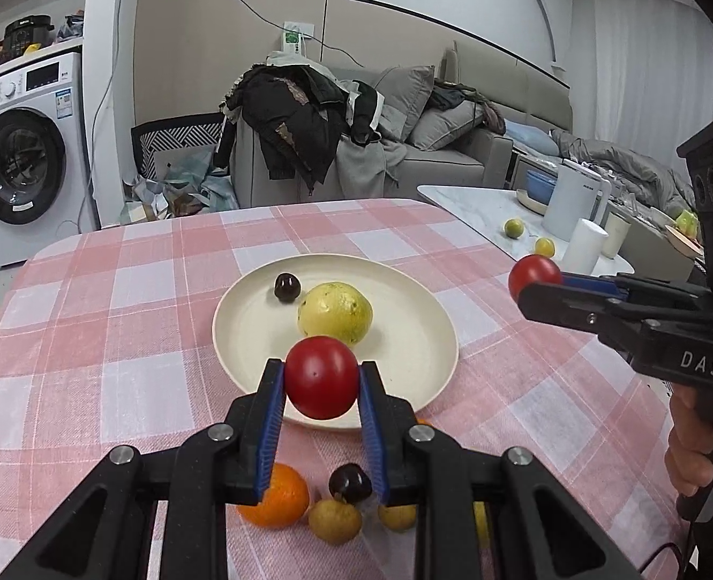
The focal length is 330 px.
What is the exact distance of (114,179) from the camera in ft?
3.20

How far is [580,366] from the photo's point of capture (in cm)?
28.9

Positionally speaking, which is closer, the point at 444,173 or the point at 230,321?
the point at 230,321

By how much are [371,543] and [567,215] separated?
0.96m

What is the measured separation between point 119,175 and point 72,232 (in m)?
0.31

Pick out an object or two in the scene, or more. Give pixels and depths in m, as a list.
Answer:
- tabletop (77, 323): 0.228 m
- plate (415, 355): 0.273 m

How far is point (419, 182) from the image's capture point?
1.36 m

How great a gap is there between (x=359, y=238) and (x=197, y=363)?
27.3 cm

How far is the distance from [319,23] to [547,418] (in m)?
1.96

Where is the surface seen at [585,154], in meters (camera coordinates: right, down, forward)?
(1.659, -0.933, 1.778)

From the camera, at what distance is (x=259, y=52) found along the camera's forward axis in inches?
52.84

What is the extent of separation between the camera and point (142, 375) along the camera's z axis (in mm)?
209

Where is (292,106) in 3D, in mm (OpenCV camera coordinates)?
(-193, -591, 929)

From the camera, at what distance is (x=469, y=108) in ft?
4.60

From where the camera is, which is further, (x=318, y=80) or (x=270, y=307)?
(x=318, y=80)

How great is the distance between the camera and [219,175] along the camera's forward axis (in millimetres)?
1518

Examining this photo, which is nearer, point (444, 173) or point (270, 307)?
point (270, 307)

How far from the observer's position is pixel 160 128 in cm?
131.1
